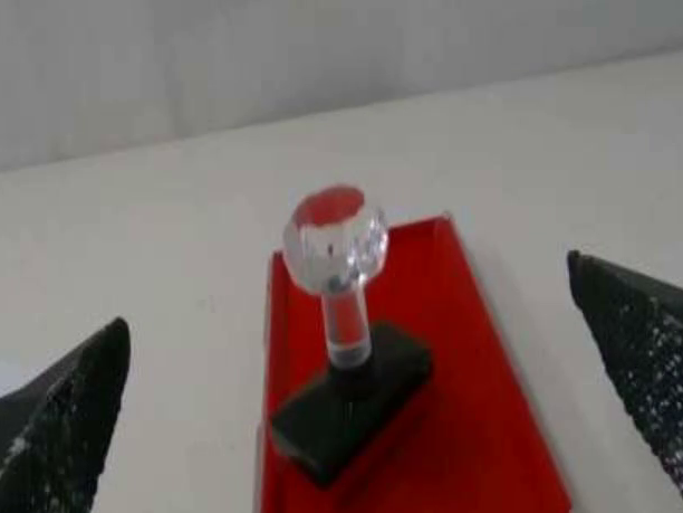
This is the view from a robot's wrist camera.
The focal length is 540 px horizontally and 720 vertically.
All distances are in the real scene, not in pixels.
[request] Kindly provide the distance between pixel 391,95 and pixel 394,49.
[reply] 1.1 inches
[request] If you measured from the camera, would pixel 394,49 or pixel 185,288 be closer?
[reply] pixel 185,288
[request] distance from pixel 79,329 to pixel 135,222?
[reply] 3.3 inches
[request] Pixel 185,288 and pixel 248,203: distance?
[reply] 3.0 inches
